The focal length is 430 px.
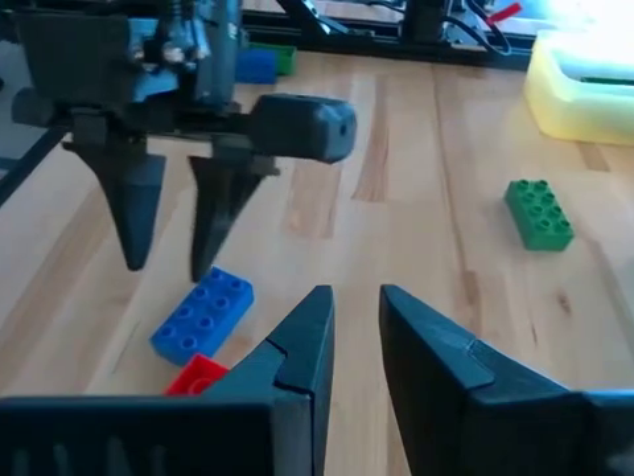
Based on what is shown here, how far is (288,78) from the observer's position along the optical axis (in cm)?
51.7

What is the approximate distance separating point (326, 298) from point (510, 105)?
1.585 feet

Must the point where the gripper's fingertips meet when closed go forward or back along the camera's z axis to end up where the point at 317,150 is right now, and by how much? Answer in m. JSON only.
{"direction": "forward", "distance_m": 0.082}

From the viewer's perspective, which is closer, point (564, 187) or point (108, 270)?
point (108, 270)

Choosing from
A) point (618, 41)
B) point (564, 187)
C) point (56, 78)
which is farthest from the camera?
point (618, 41)

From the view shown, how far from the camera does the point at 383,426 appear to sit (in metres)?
0.244

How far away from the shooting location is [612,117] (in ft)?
1.369

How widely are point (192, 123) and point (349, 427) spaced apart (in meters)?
0.186

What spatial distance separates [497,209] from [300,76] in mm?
288

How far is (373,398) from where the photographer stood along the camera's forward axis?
255 mm

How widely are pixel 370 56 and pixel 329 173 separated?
254mm

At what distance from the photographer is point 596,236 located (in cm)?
35.2

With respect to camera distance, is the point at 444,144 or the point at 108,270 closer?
the point at 108,270

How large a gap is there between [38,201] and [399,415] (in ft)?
1.219

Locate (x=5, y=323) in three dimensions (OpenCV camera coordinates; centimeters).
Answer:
(-20.2, 5.5, 28.1)

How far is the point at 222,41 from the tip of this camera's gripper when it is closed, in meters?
0.172

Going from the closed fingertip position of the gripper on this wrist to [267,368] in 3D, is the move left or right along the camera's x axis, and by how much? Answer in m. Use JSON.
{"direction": "left", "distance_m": 0.020}

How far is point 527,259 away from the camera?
1.091ft

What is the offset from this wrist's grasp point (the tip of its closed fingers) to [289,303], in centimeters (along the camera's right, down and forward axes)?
(-3.1, 2.7, 19.0)

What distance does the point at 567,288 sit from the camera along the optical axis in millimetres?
314

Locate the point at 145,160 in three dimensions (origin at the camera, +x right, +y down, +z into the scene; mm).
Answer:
(-101, -46, 256)

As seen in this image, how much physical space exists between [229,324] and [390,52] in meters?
0.436

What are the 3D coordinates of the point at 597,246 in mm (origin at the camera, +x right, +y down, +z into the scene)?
(228, 7, 344)

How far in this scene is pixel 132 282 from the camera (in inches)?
12.07

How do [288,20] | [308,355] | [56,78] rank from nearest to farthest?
[308,355], [56,78], [288,20]

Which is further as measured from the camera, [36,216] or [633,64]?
[633,64]

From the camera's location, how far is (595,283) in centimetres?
31.8
